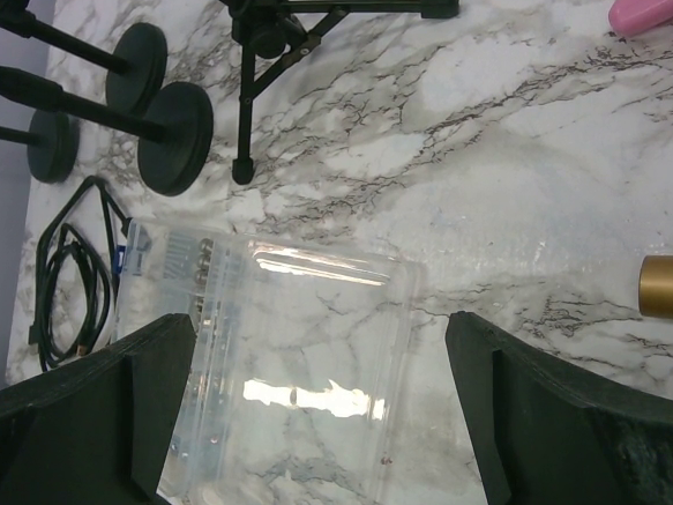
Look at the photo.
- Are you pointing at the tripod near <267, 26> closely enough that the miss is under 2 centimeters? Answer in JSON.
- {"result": false}
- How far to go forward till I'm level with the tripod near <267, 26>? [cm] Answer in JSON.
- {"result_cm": 21.4}
